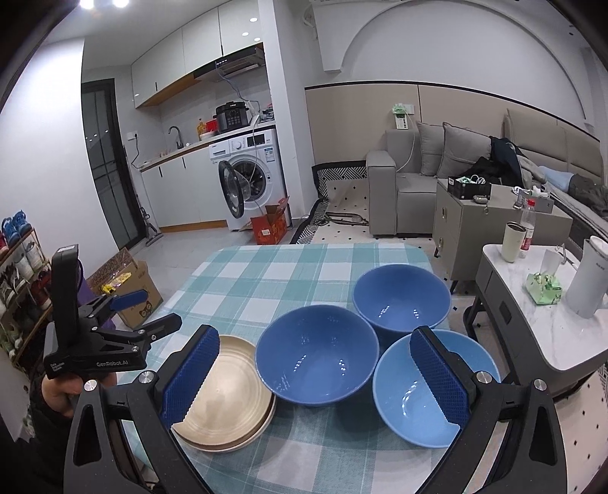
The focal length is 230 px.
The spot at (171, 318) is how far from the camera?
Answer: about 0.20 metres
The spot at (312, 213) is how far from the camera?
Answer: about 2.01 metres
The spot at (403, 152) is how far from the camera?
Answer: about 1.76 metres
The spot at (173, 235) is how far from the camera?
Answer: about 2.37 metres
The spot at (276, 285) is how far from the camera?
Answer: about 0.58 metres
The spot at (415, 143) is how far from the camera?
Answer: about 1.68 metres
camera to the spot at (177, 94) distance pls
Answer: about 1.90 metres
